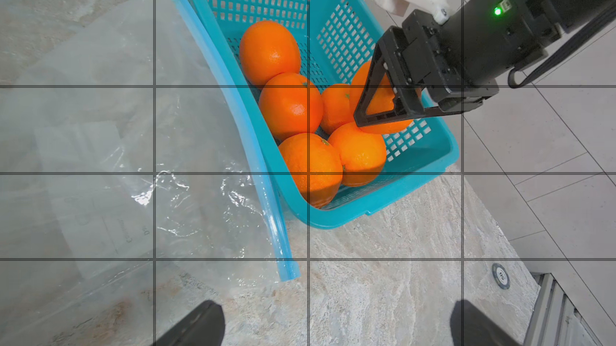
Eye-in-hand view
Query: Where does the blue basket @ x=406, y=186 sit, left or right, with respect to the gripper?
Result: right
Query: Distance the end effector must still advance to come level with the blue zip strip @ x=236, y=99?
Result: approximately 11.5cm
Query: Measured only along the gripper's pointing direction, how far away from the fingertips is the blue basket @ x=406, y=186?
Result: approximately 14.7cm
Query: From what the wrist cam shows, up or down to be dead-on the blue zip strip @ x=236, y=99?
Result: up
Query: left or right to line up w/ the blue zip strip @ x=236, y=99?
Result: left
